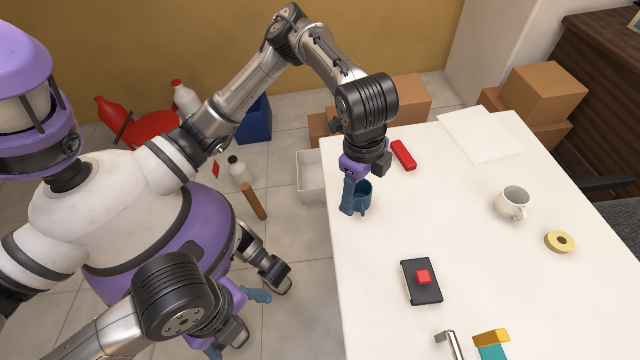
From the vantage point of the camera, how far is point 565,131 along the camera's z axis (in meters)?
1.548

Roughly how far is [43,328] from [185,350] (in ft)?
3.046

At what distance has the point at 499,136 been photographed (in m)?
1.084

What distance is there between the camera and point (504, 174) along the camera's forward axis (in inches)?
38.54

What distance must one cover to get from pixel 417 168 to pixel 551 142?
3.935ft

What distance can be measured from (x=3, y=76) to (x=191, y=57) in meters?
2.333

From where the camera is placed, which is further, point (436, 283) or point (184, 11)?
point (184, 11)

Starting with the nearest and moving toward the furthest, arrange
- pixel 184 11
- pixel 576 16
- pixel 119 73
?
pixel 576 16, pixel 184 11, pixel 119 73

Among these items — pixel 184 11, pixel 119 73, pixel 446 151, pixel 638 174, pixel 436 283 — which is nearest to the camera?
pixel 436 283

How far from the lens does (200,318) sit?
11.55 inches

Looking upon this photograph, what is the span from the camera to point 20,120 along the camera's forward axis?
355mm

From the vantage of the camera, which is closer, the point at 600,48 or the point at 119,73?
the point at 600,48

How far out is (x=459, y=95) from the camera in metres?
2.340

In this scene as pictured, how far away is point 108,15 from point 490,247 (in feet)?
9.276

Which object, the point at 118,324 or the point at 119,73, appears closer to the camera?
the point at 118,324

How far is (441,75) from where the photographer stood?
101.20 inches

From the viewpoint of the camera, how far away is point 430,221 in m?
0.902

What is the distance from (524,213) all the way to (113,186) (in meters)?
1.068

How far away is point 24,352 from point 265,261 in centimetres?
157.9

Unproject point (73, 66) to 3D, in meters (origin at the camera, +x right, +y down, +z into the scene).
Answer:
(-2.115, -0.974, 2.269)

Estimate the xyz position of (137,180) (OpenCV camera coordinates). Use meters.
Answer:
(-0.378, 0.001, 0.547)

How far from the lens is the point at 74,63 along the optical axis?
2.249m

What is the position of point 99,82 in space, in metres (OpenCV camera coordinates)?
(-2.004, -0.886, 2.403)
